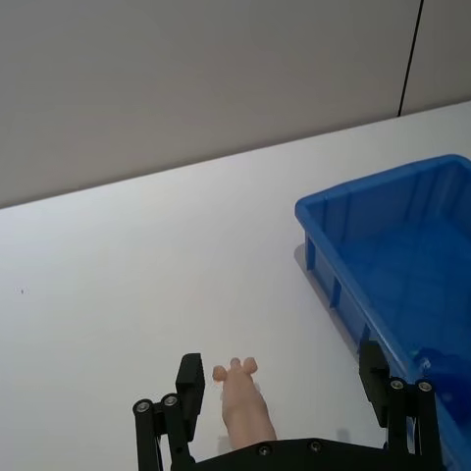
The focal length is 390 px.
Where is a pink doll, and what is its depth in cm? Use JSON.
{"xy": [246, 410], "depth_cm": 23.0}
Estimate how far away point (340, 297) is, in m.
0.314
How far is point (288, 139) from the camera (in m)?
0.526
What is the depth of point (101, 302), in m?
0.345
